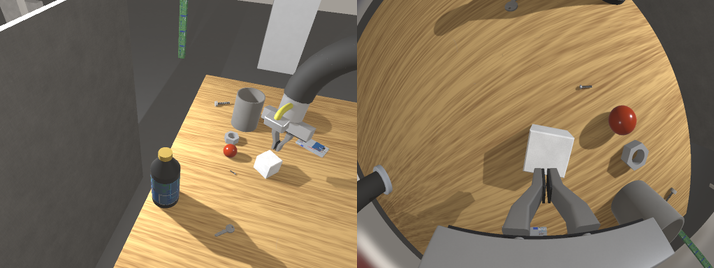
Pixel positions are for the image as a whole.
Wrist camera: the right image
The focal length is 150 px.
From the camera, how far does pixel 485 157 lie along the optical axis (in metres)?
0.21

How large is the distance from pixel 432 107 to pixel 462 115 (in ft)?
0.21

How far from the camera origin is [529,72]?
0.18 m

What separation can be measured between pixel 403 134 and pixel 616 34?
425 mm

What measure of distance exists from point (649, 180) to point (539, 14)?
1.111ft

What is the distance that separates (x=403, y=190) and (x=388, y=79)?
0.894ft

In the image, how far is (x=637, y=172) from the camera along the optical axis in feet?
0.67

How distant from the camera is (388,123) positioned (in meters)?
0.21

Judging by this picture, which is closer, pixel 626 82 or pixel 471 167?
pixel 626 82

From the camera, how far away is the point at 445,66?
0.597 feet

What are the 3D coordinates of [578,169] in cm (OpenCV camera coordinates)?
(6.3, 5.3, 20.5)

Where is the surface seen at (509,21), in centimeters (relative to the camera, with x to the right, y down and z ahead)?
(-3.8, -16.4, 16.5)

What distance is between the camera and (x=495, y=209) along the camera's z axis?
22.8 cm

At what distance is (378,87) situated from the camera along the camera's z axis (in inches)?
7.53

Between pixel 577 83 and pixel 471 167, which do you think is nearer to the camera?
pixel 577 83

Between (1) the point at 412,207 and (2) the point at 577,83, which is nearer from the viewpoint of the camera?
(2) the point at 577,83

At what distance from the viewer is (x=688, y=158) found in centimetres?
19.3
